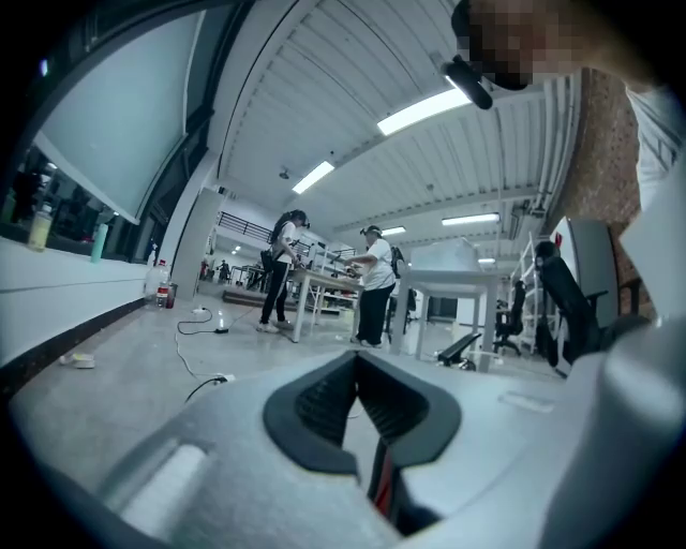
From this vantage point, how far off is the spot at pixel <209, 207>? Reply in plain English.
Answer:
The estimated depth of the spot at pixel <209, 207> from the camera is 6.5 feet.
Which is nearer in depth, the spot at pixel <391, 177> or the spot at pixel <488, 272>? Reply in plain English.
Answer:
When the spot at pixel <391, 177> and the spot at pixel <488, 272> are compared by distance to the camera, the closer is the spot at pixel <488, 272>.
Estimate the camera's range to the spot at pixel <406, 181>. Reply in plain English.
Answer:
The depth of the spot at pixel <406, 181> is 8.9 feet.
Distance from camera to the spot at pixel <317, 238>: does it exceed 7 feet? Reply YES or NO.
Answer:
YES
